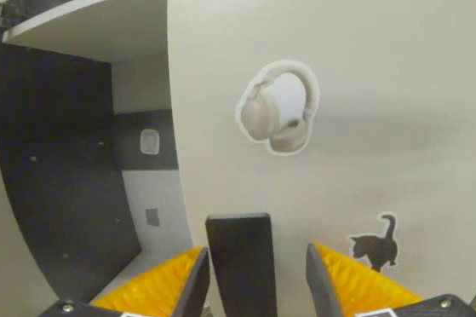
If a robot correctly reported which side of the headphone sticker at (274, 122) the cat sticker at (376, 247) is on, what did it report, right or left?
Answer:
right
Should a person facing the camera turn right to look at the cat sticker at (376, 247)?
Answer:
no
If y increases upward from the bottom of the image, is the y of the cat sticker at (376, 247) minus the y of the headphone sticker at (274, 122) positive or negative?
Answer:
negative
